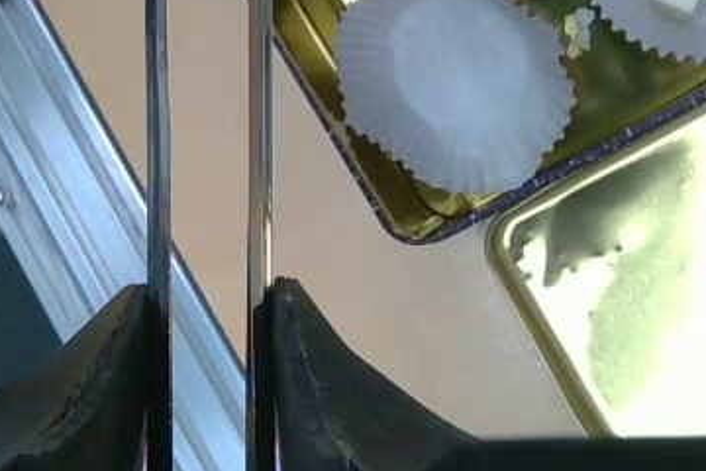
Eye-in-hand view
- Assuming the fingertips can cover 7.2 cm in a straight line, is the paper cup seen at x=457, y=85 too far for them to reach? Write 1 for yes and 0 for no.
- 1
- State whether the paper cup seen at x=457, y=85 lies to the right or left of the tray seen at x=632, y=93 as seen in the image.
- left
